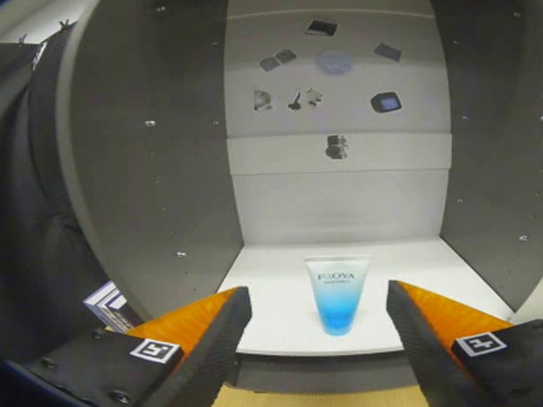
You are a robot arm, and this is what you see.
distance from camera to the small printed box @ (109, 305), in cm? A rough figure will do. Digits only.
46
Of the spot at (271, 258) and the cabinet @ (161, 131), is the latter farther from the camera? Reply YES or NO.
NO.
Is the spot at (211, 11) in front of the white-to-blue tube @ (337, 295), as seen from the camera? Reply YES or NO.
NO.
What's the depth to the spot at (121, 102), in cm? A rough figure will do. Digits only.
21
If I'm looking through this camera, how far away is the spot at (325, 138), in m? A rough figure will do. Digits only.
0.47
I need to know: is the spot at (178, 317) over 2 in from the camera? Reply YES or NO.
YES.
